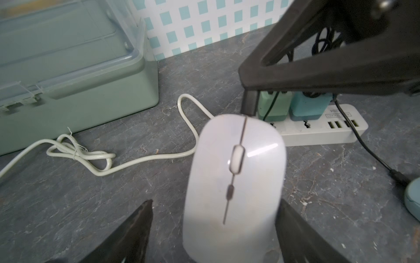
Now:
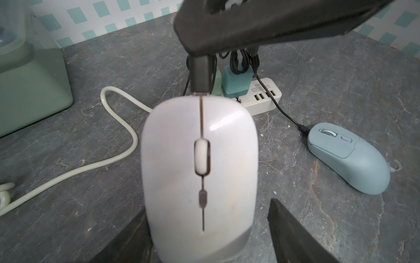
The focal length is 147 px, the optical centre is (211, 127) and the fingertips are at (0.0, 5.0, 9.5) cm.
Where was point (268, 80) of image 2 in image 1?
[349, 107]
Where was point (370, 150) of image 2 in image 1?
out of view
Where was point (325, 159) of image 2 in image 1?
out of view
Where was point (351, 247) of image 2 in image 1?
out of view
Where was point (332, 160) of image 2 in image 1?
out of view
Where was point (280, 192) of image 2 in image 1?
[351, 248]
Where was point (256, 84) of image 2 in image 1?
[333, 110]
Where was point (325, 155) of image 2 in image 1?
out of view
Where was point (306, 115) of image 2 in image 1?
[405, 160]
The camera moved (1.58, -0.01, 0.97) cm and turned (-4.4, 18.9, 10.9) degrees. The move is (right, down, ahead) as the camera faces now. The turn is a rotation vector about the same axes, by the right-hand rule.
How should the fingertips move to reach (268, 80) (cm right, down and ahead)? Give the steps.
Match in image 1: (349, 107)
Lens distortion: small
Corrected for the turn = (349, 107) rotated by (4.4, -18.9, -10.9) degrees = (273, 83)
Shift in x = 273 - 268 = 5 px, too small to triangulate
Depth ≈ 26.5 cm
Right of the camera ≈ 10.2 cm
Down from the camera ≈ -7.9 cm
From the fingertips = (right, down, depth) - fingertips = (10.2, -7.9, 26.5) - (0.0, 5.0, 9.5) = (10.2, -12.9, 17.0) cm
Between the fingers? no
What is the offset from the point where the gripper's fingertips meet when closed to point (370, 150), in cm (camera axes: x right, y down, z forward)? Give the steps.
Match in image 1: out of view, so can't triangulate
Depth ≈ 19.1 cm
Right of the camera = (x - centre x) * depth / focal length = (370 - 211) * 19.1 / 147 = 20.7 cm
Down from the camera = (y - centre y) * depth / focal length = (150 - 127) * 19.1 / 147 = 3.0 cm
From the fingertips = (right, down, depth) - fingertips = (20.7, 3.0, 19.1) - (0.0, 5.0, 9.5) = (20.7, -2.0, 9.6) cm
Between the fingers? no
